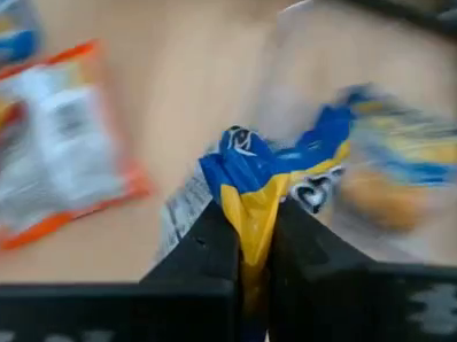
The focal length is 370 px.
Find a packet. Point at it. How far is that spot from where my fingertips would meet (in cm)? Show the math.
Where the fingertips would meet: pixel (239, 209), depth ≈ 10.9 cm
Packet: pixel (69, 173), depth ≈ 25.3 cm
Ahead = object depth - fingertip depth = 25.3 - 10.9 = 14.4 cm
Right of the fingertips ≈ -10.2 cm
Down from the fingertips ≈ 0.1 cm
Total distance = √(ahead² + right² + down²) = √(14.4² + (-10.2)² + 0.1²) = 17.6 cm
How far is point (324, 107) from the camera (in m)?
0.358
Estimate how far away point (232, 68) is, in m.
0.350
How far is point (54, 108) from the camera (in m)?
0.266
